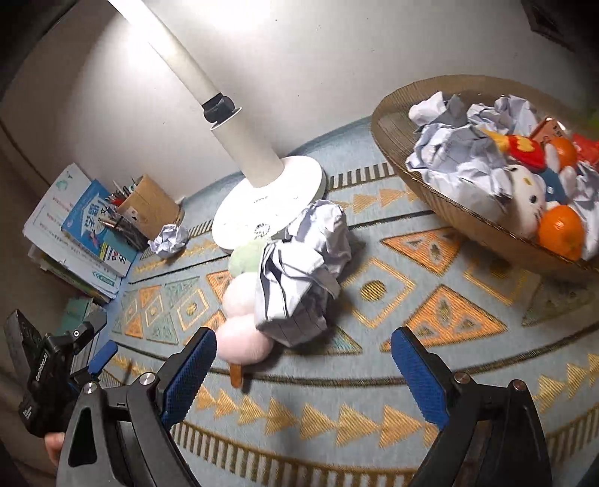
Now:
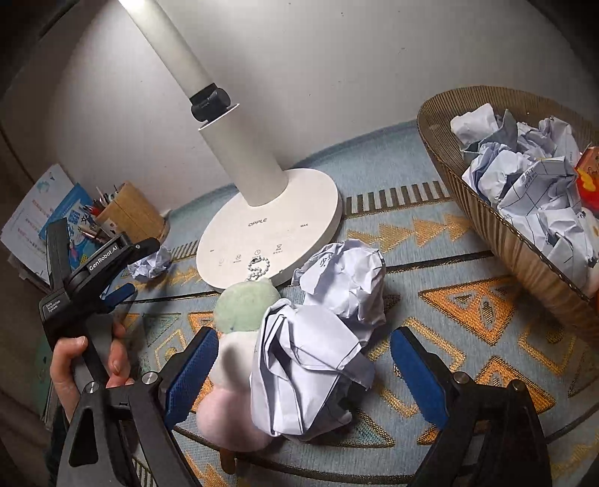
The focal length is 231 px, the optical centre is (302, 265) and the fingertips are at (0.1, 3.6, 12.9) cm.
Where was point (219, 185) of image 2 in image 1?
[228, 173]
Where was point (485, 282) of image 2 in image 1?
[434, 230]
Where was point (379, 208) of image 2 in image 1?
[355, 182]
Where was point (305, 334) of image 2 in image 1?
[289, 255]
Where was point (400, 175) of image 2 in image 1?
[374, 156]
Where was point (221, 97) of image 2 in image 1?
[227, 103]
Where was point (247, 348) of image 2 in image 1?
[253, 282]
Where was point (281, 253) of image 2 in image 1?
[278, 219]
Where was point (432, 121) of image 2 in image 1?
[393, 111]
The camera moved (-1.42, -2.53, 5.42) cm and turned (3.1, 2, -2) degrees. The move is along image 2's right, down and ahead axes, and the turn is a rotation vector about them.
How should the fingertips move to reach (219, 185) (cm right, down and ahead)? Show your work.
Same point in image 1: (228, 173)
Lens distortion: small
With the camera's turn undone = (228, 173) rotated by (-3.1, -2, 2) degrees = (224, 184)
Shift in x = 224 - 219 = 5 px, too small to triangulate
Depth by eye ≈ 30.7 cm
Right of the camera ≈ -12.1 cm
Down from the camera ≈ -11.7 cm
From the fingertips = (right, down, depth) - fingertips = (-12.1, -11.7, 30.7) - (0.1, 3.6, 12.9) = (-12.2, -15.3, 17.8) cm
Between the fingers? no
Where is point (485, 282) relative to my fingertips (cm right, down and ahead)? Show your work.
Same point in image 1: (434, 230)
Lens distortion: too large to triangulate
Depth by eye ≈ 11.0 cm
Right of the camera ≈ 11.4 cm
Down from the camera ≈ 1.0 cm
From the fingertips = (right, down, depth) - fingertips = (11.4, 1.0, 11.0) - (0.1, 3.6, 12.9) = (11.3, -2.6, -1.9) cm
Between the fingers? no
